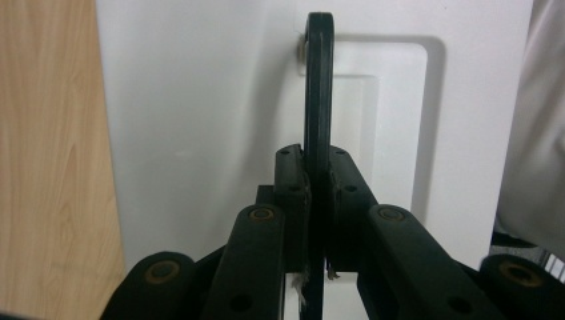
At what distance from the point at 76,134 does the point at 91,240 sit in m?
0.134

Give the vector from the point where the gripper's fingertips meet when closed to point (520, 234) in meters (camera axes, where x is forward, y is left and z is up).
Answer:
(0.254, -0.295, -0.087)

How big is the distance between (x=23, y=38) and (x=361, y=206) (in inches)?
16.83

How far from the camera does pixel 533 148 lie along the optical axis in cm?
32.4

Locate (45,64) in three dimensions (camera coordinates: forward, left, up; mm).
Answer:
(329, 271, 110)

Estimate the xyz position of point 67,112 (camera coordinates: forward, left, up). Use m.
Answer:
(0.337, 0.253, 0.056)

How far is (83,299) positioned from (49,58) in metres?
0.301

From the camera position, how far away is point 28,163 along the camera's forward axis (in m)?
0.346

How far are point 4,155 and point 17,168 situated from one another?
21 mm

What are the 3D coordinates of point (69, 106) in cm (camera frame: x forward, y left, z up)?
(33.6, 24.9, 6.4)

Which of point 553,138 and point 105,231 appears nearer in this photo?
point 553,138

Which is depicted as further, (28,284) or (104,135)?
(28,284)

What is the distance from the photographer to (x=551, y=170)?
12.57 inches

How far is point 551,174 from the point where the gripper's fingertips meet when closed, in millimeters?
356

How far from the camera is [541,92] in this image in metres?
0.313

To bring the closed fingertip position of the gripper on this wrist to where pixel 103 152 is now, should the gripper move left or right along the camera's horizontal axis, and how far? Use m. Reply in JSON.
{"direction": "left", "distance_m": 0.224}

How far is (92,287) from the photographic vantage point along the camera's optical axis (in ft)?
1.214

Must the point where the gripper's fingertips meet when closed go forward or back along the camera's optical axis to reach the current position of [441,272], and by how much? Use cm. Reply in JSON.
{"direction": "back", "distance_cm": 5.9}

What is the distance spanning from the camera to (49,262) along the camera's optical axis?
36.6 centimetres

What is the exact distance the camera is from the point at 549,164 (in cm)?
31.9

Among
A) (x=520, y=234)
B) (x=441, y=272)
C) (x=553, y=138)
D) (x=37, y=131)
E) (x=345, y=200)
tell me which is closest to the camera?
(x=441, y=272)

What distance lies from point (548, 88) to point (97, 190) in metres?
0.526

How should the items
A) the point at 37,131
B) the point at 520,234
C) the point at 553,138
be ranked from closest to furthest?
the point at 553,138 < the point at 37,131 < the point at 520,234

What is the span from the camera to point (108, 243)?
0.361 meters

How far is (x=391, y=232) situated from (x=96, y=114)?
14.59 inches

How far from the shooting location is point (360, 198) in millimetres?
74

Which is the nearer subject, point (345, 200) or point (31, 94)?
point (345, 200)
